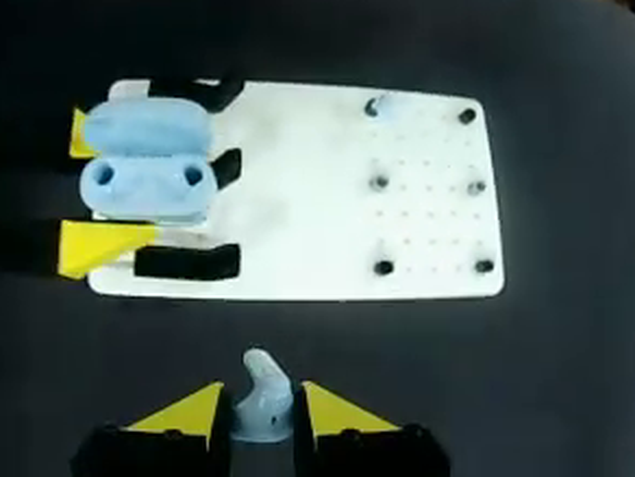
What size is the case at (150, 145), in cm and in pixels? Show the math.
True size ≈ 4.4 cm
Edges: (147, 220), (152, 96)
Apparent size = √((152 − 147)² + (220 − 96)²) = 124 px
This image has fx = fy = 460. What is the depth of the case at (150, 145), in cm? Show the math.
Distance = focal length × true size / apparent size = 460 × 4.4 / 124 = 16.3 cm
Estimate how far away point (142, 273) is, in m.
0.27
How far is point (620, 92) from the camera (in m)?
0.39
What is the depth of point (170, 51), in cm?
34.3
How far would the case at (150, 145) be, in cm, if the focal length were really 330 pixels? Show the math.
Distance = focal length × true size / apparent size = 330 × 4.4 / 124 = 11.7 cm
